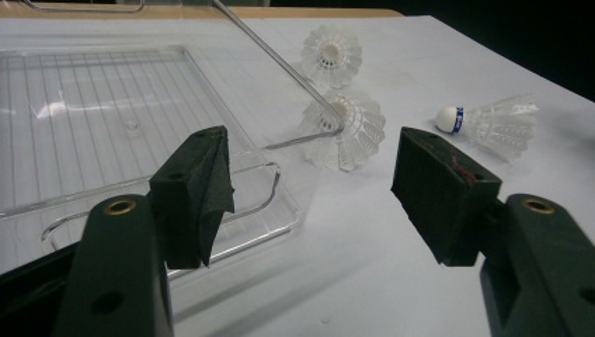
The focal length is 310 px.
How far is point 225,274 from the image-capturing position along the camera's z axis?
0.521ft

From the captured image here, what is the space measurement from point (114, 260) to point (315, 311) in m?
0.121

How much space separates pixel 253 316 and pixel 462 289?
0.127 metres

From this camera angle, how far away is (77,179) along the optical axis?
181mm

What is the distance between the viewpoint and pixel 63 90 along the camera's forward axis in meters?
0.236

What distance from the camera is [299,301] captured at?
0.158m

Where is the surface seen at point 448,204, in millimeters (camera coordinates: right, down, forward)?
(41, 10, 83)

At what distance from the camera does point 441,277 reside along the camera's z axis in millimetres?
187

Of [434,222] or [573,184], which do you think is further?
[573,184]

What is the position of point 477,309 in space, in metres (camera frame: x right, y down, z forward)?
(0.105, 0.082, 0.177)

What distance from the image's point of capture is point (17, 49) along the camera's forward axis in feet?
0.854

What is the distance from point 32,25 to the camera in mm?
295

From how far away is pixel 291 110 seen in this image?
0.179 meters

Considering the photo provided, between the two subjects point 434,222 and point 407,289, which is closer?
point 434,222

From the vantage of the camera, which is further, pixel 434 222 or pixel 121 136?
pixel 121 136

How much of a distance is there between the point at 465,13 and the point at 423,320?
70.4 centimetres

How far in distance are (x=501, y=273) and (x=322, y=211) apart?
0.140 meters

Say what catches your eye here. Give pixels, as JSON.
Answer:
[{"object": "clear tray", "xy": [105, 120]}]
